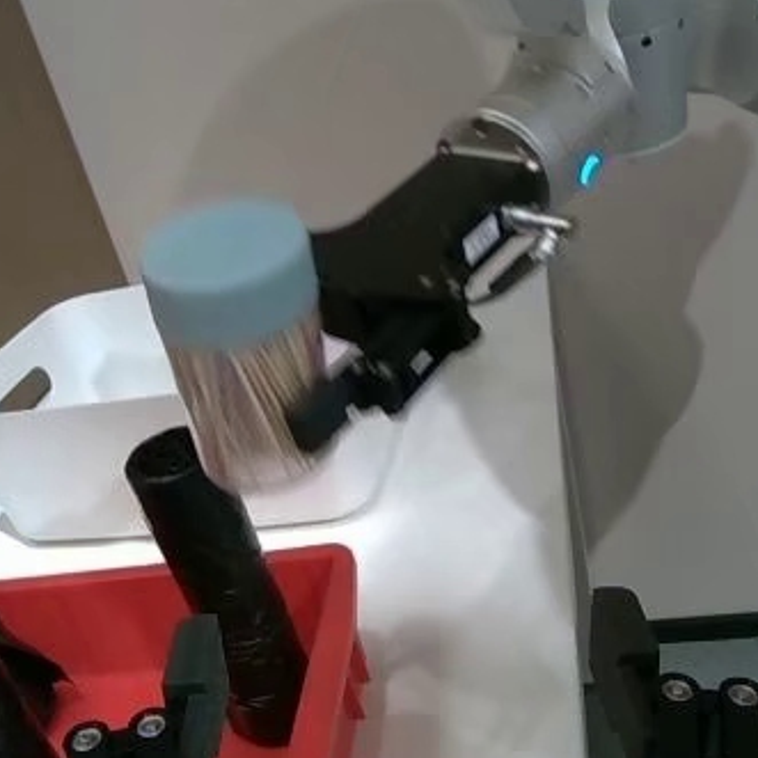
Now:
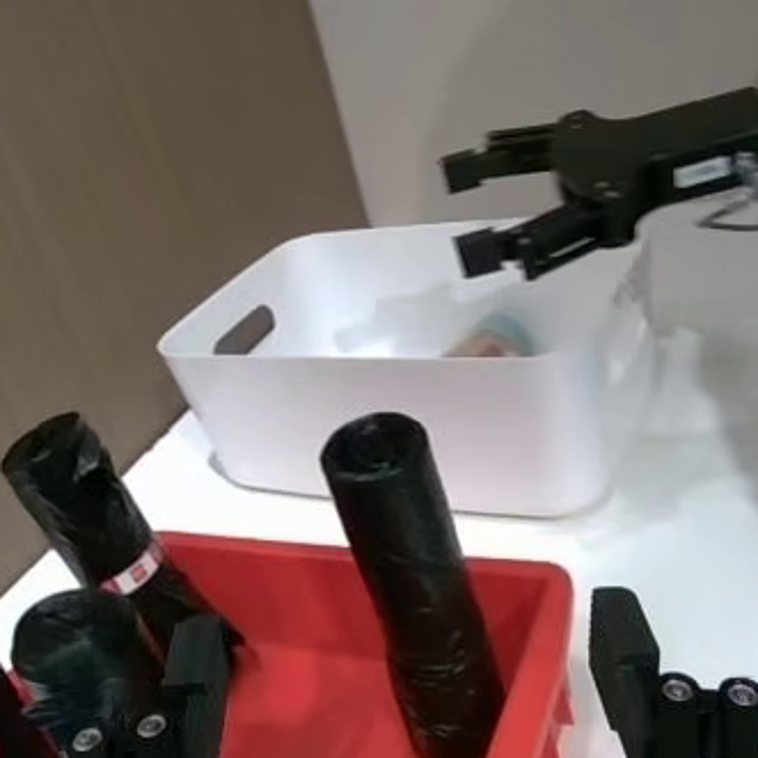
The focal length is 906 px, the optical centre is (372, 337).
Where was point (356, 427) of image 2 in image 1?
[151, 441]
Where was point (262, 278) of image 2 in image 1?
[33, 342]
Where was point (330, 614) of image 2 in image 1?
[142, 632]
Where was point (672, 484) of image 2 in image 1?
[429, 476]
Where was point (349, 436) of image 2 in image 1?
[147, 447]
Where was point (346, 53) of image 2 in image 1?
[92, 125]
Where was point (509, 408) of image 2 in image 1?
hidden
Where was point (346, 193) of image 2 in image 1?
[104, 258]
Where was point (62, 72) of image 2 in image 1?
out of view
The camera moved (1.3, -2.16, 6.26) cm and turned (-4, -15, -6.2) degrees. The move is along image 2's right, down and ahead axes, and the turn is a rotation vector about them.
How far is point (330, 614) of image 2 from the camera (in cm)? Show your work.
Same point in image 1: (142, 632)
Lens distortion: small
Without the rotation = (142, 632) rotated by (4, 15, 6.2) degrees = (360, 542)
Disparity in y = 542 - 614 = -72 px
Pixels from centre = 542 - 337 = 205 px
Depth = (focal length · move down - pixels from centre · move ahead) / disparity = (906 · (-2.16) - 205 · 6.26) / (-72) = (-1956.96 - 1283.3) / (-72) = -3240.26 / (-72) = 45.0 cm
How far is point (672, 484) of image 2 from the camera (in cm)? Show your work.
Same point in image 1: (429, 476)
Lens distortion: small
Without the rotation = (429, 476) rotated by (4, 15, 6.2) degrees = (662, 436)
Disparity in y = 436 - 484 = -48 px
Pixels from centre = 436 - 337 = 99 px
Depth = (focal length · move down - pixels from centre · move ahead) / disparity = (906 · (-2.16) - 99 · 6.26) / (-48) = (-1956.96 - 619.74) / (-48) = -2576.7 / (-48) = 53.7 cm
